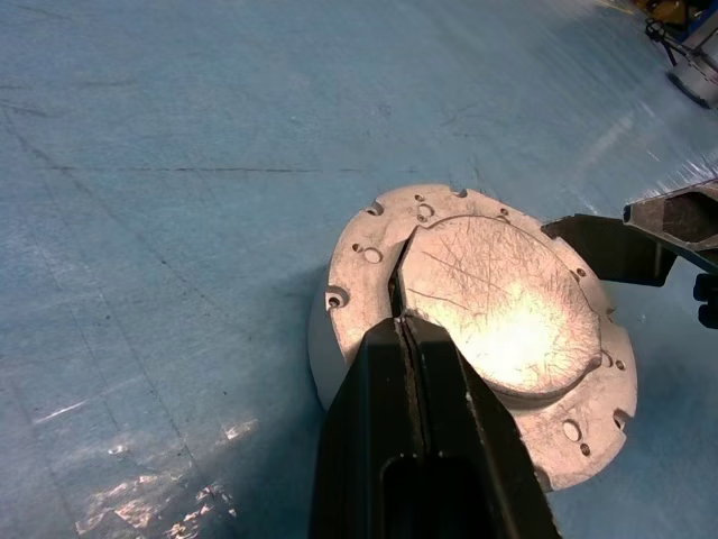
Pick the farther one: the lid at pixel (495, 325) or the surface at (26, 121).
the surface at (26, 121)
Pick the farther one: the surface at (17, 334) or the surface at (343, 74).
the surface at (343, 74)
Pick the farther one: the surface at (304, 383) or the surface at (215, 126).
the surface at (215, 126)
